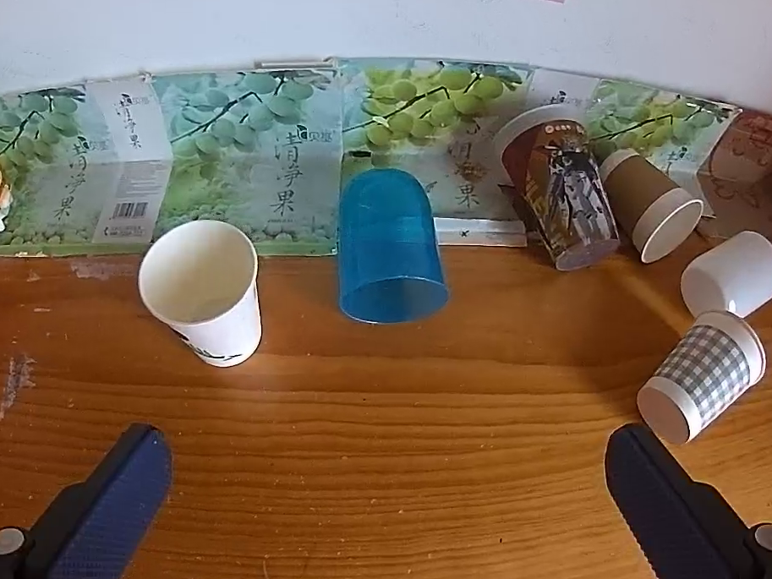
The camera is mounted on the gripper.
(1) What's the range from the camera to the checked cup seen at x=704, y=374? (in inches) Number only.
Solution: 11.7
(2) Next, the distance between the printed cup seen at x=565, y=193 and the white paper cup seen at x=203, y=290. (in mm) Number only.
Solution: 264
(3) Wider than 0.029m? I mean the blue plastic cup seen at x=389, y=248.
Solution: Yes.
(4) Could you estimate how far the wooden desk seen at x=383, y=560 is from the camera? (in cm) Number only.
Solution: 28.5
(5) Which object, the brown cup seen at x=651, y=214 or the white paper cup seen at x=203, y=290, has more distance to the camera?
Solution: brown cup
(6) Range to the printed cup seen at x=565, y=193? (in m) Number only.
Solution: 0.367
